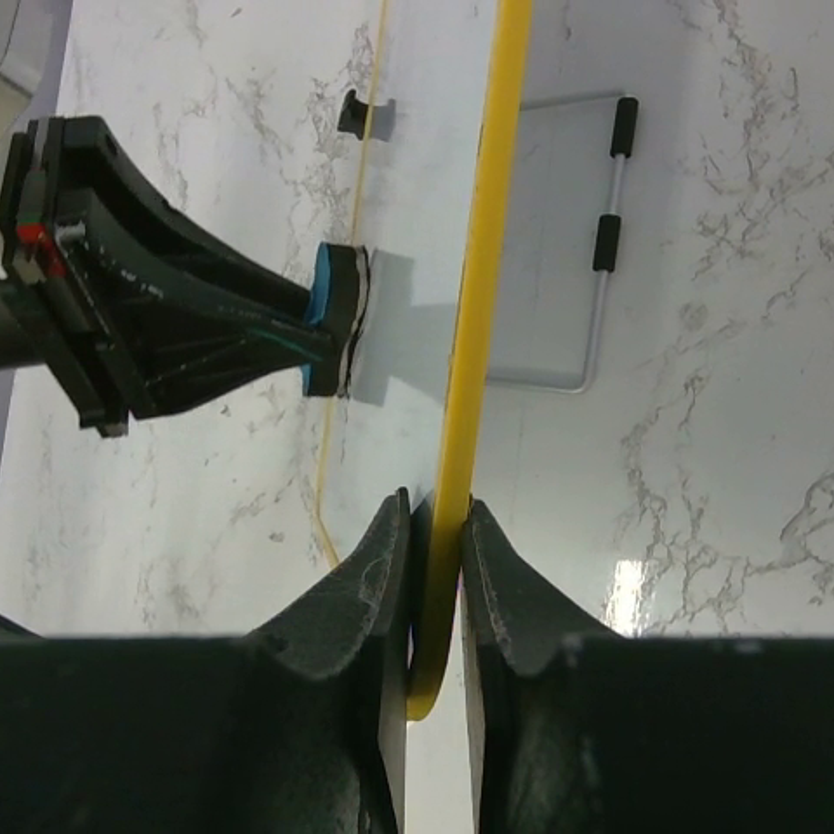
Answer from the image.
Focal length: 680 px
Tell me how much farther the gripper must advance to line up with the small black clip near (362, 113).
Projected onto the approach axis, the distance from the fingertips to the small black clip near (362, 113) comes to 30.9 cm.
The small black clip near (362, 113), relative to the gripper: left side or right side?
Relative to the end effector, the small black clip near (362, 113) falls on the left.
